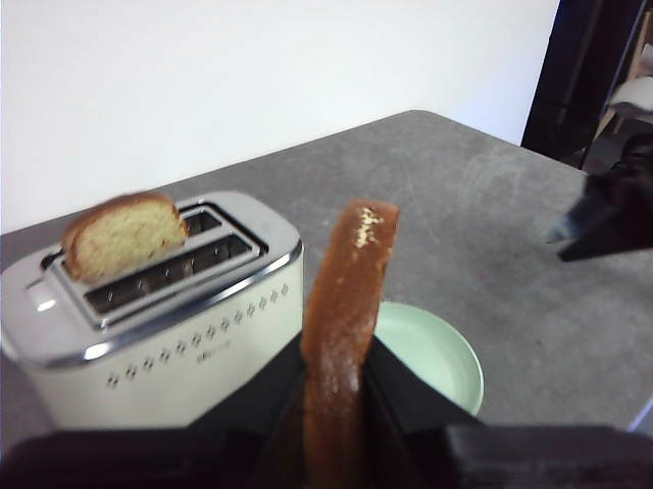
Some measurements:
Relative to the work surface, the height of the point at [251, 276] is 0.18 m.
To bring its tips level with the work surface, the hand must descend 0.34 m.
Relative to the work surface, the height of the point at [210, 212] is 0.19 m.
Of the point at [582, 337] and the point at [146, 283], the point at [582, 337] is lower.
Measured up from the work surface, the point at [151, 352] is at 0.16 m.
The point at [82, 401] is 0.13 m above the work surface.
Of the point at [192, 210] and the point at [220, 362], the point at [192, 210] is higher.
